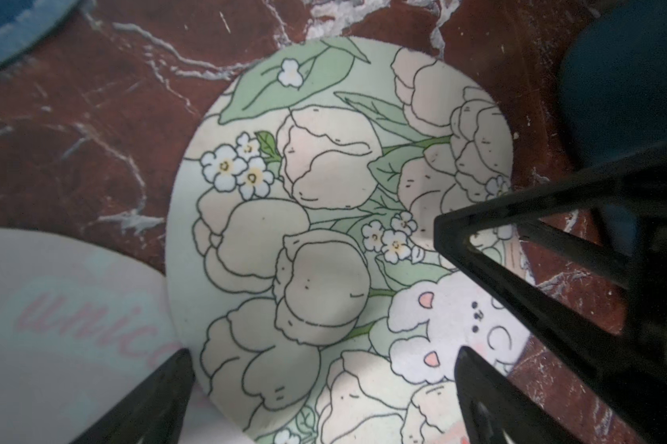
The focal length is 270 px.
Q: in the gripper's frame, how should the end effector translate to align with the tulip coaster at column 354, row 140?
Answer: 0.015 meters to the right / 0.058 meters up.
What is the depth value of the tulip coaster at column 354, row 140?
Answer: 0.124 meters.
